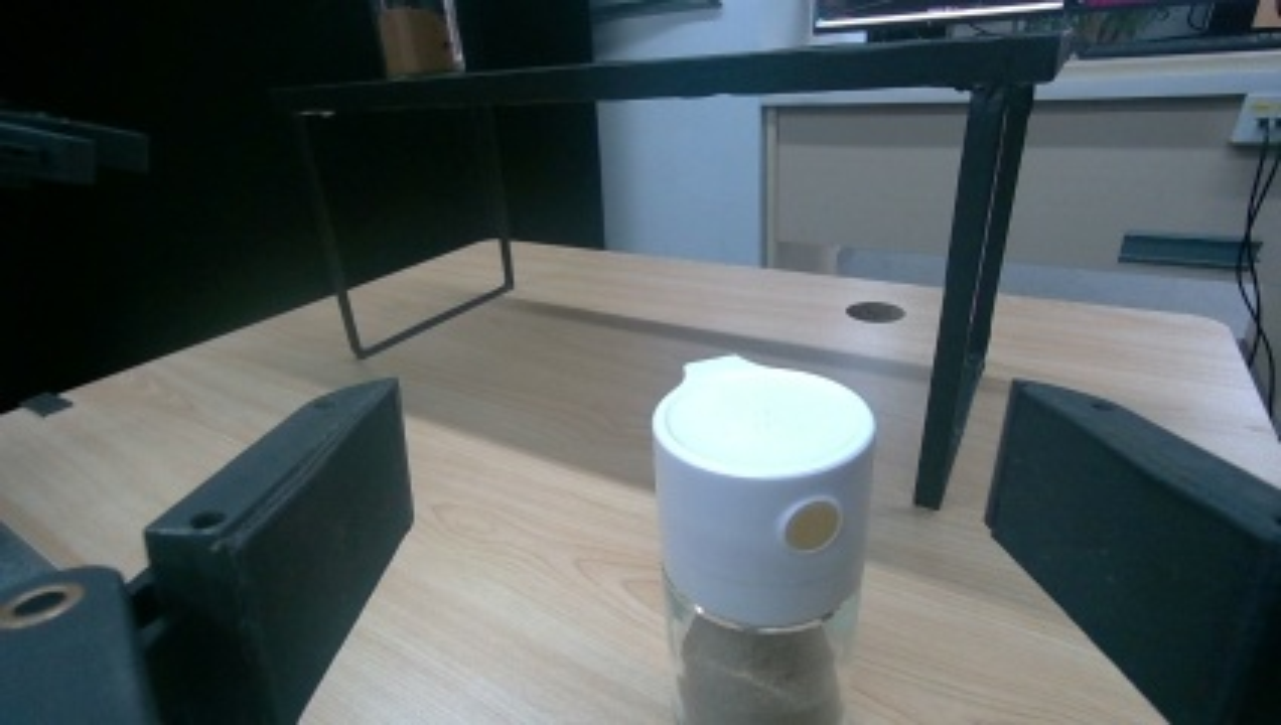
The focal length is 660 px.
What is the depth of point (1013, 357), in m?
0.597
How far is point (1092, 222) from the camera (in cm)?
160.6
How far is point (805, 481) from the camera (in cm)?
18.8
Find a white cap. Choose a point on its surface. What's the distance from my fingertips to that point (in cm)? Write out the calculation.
Where the fingertips would meet: at (691, 400), depth ~ 11.2 cm
White cap: at (765, 530), depth ~ 19.4 cm
Forward = object depth - fingertip depth = 19.4 - 11.2 = 8.2 cm
Right of the fingertips ~ 2.8 cm
Down from the fingertips ~ 4.3 cm
Straight-line distance = sqrt(forward**2 + right**2 + down**2) = sqrt(8.2**2 + 2.8**2 + 4.3**2) = 9.7 cm
